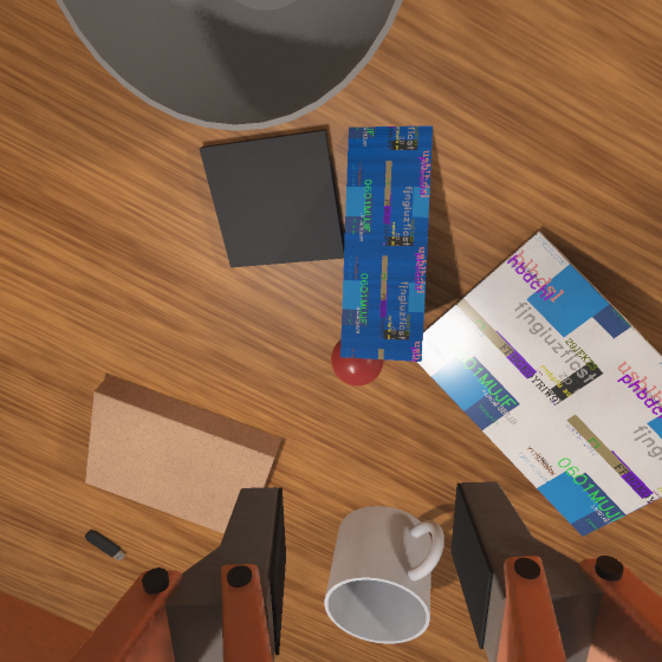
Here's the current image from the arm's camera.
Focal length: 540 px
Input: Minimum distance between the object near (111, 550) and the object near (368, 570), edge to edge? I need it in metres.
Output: 0.256
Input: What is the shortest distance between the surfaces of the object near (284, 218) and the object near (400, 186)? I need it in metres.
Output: 0.005
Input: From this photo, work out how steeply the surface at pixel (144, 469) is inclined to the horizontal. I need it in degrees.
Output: 0
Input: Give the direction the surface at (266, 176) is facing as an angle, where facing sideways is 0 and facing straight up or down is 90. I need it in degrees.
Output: 90
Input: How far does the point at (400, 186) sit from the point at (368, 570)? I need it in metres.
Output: 0.311
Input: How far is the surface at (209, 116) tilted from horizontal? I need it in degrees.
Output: 82
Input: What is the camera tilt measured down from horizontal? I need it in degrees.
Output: 58
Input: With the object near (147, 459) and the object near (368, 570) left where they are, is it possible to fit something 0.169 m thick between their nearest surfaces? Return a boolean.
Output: false
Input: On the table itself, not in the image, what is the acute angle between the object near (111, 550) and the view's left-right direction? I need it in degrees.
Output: 42
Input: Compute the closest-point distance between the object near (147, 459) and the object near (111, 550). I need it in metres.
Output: 0.107
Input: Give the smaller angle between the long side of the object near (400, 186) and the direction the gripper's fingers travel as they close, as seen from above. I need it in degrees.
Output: 88
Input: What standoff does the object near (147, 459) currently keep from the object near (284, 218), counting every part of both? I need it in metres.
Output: 0.150
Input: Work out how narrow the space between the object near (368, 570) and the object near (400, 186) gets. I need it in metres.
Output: 0.189
